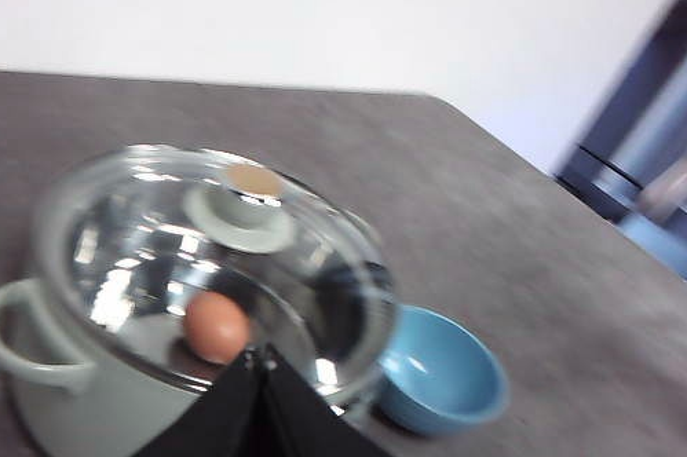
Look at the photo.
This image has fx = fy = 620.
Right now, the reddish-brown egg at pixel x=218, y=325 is 31 cm from the gripper tips.
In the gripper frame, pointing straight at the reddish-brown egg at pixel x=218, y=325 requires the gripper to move down.
